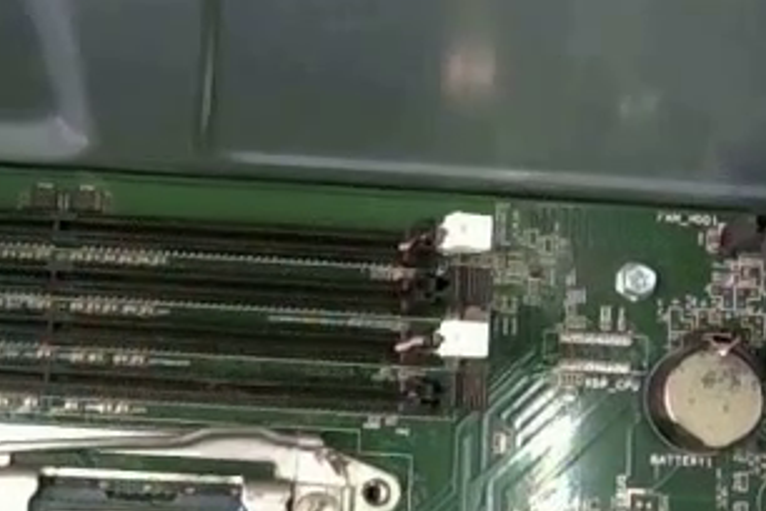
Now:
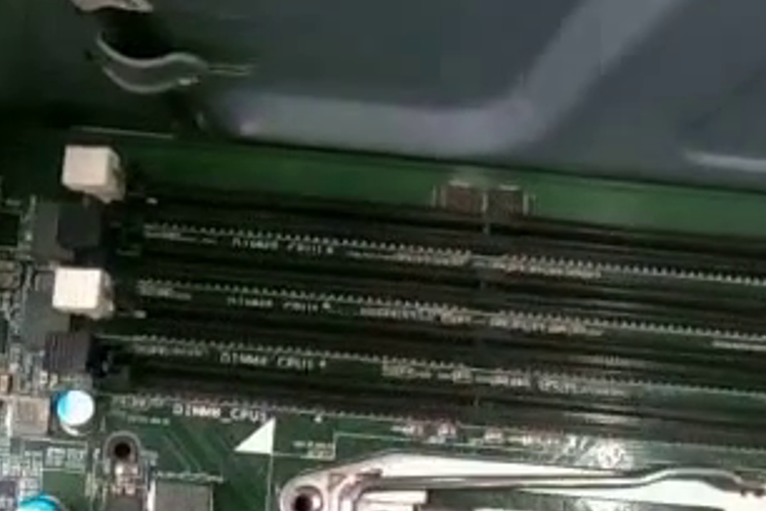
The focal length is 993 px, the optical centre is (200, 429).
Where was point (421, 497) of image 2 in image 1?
[4, 459]
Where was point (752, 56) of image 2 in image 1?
[188, 76]
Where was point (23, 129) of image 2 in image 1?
out of view
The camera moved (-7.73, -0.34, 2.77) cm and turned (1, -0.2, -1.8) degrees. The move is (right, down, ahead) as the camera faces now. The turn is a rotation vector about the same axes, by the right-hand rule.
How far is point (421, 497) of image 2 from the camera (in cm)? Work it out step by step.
Same point in image 1: (4, 459)
Lens distortion: small
Corrected for the turn = (4, 459) rotated by (-1, 0.2, 1.8) degrees = (6, 470)
Disparity in x = 6 − 421 = -415 px
Pixels from centre = 6 − 200 = -194 px
Depth = (focal length × move right − pixels from centre × move ahead) ÷ disparity = (993 × (-7.73) − (-194) × 2.77) ÷ (-415) = (-7675.89 − (-537.38)) ÷ (-415) = -7138.51 ÷ (-415) = 17.2 cm
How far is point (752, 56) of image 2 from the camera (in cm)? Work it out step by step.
Same point in image 1: (188, 76)
Lens distortion: small
Corrected for the turn = (188, 76) rotated by (-1, 0.2, 1.8) degrees = (202, 95)
Disparity in x = 202 − 752 = -550 px
Pixels from centre = 202 − 200 = 2 px
Depth = (focal length × move right − pixels from centre × move ahead) ÷ disparity = (993 × (-7.73) − 2 × 2.77) ÷ (-550) = (-7675.89 − 5.54) ÷ (-550) = -7681.43 ÷ (-550) = 14.0 cm
